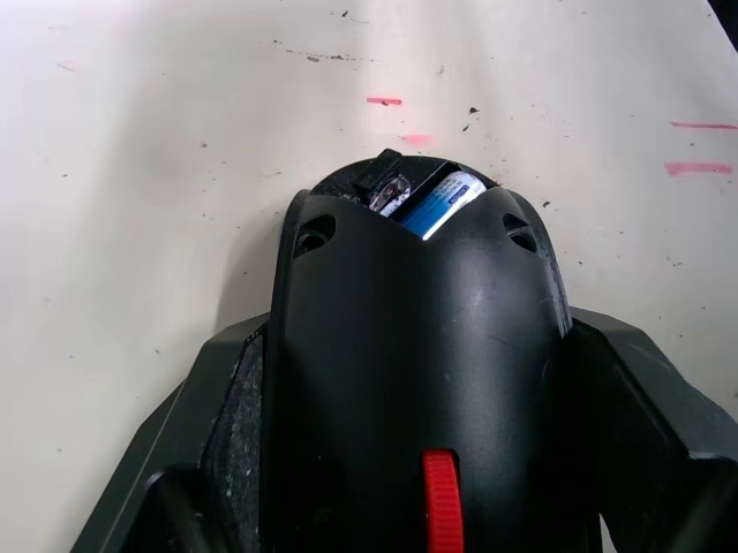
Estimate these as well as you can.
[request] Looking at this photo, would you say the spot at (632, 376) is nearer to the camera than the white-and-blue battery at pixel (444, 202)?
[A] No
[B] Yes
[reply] B
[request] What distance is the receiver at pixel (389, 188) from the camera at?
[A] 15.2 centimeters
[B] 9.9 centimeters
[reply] B
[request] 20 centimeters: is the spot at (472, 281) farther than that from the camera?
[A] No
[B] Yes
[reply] A
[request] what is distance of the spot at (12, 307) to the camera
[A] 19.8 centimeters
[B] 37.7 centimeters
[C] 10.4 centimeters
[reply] C
